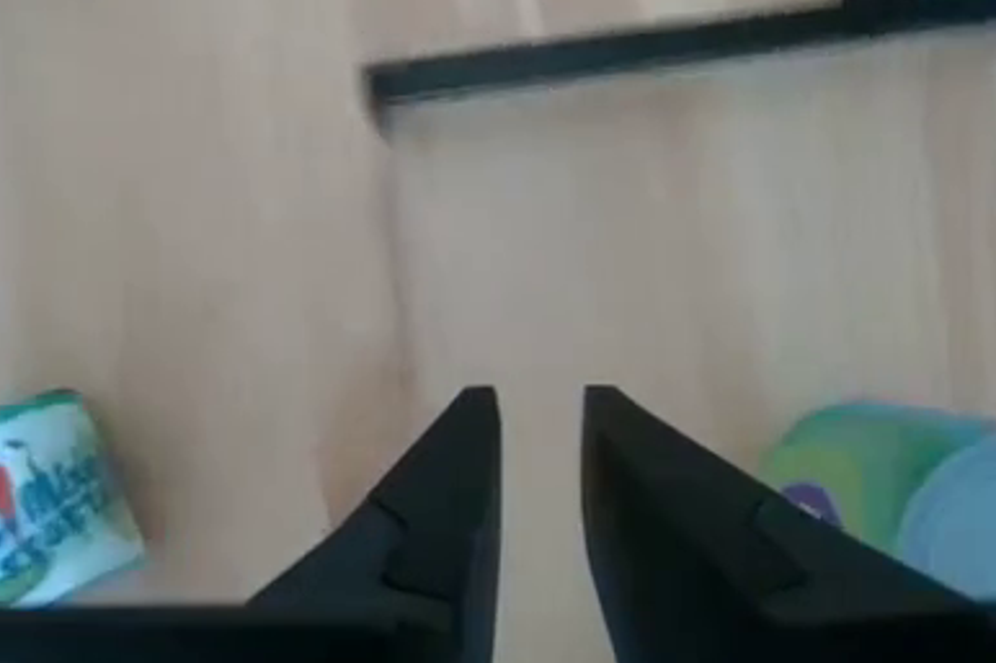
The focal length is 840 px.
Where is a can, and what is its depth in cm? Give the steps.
Pixel: (21, 463)
Edge pixels: (0, 409), (74, 588)
Span in pixels = sqrt((74 - 0)**2 + (588 - 409)**2) = 194 px
Real span ~ 8.3 cm
Distance = focal length * real span / span in pixels = 840 * 8.3 / 194 = 35.9 cm
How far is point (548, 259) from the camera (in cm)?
25.8
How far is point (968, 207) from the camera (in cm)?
24.9
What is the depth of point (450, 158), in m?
0.261
